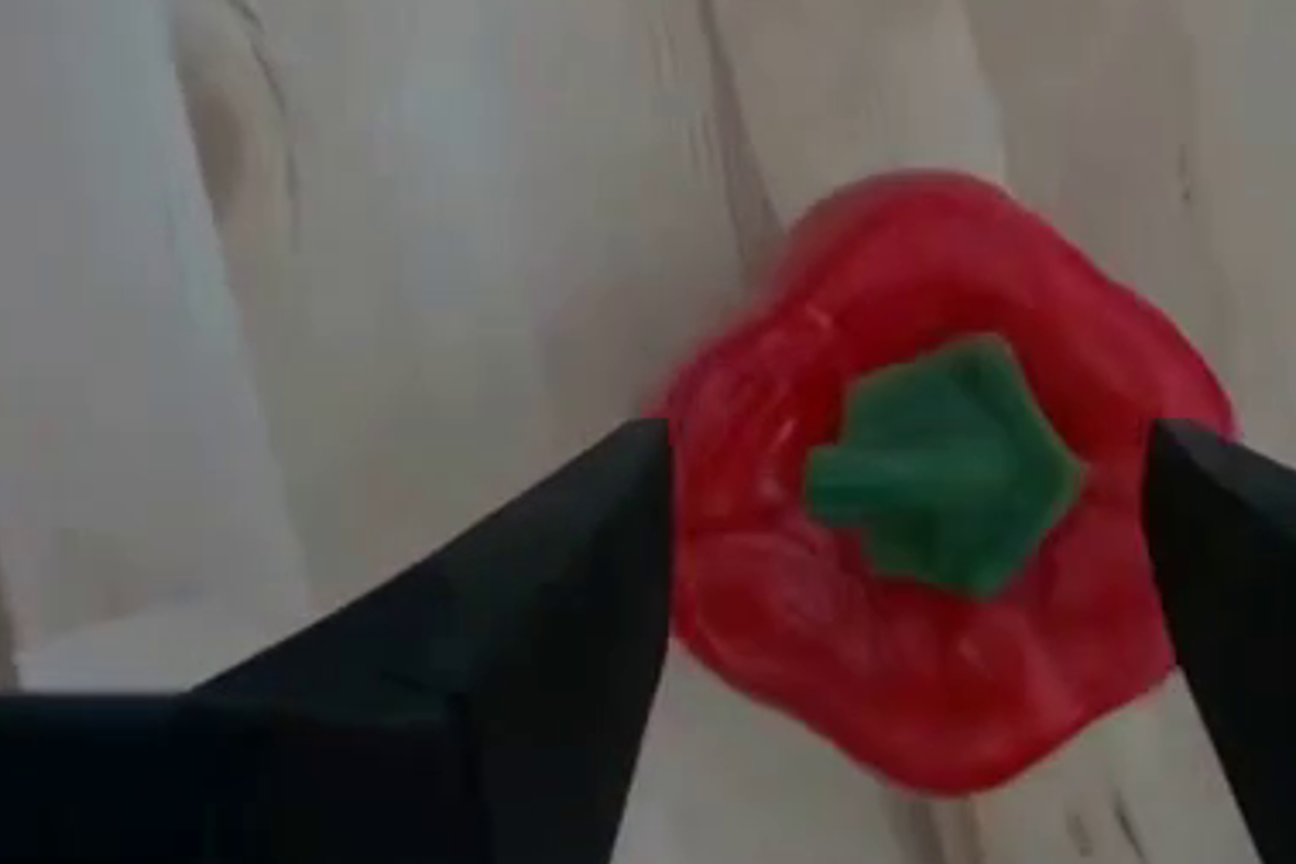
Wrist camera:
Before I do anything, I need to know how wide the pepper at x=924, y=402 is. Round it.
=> 6 centimeters
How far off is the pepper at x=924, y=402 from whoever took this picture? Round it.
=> 13 centimeters
